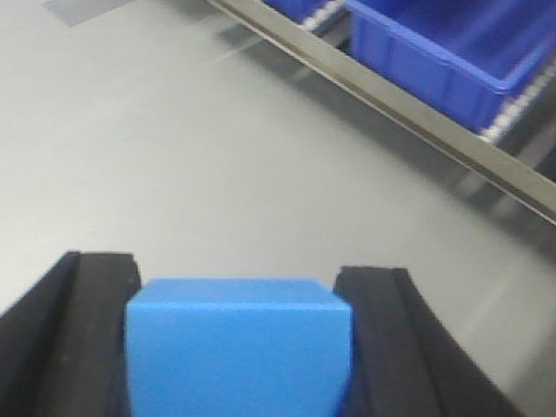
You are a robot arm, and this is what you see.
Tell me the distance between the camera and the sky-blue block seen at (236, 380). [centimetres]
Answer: 10.5
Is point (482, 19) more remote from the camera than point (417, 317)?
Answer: yes
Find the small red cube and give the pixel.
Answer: not in view
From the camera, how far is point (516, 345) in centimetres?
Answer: 123.6
